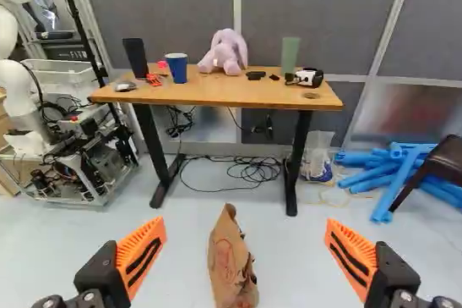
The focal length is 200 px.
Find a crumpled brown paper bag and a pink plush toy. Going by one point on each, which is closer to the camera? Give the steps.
Crumpled brown paper bag: pixel (231, 267), depth ≈ 80.8 cm
Pink plush toy: pixel (225, 52), depth ≈ 107.1 cm
Comparison: 80.8 < 107.1
Closer: crumpled brown paper bag
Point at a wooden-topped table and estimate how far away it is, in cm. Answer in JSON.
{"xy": [220, 96], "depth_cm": 87.1}
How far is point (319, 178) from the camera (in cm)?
146.2
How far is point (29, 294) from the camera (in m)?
0.922
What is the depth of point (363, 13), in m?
1.095
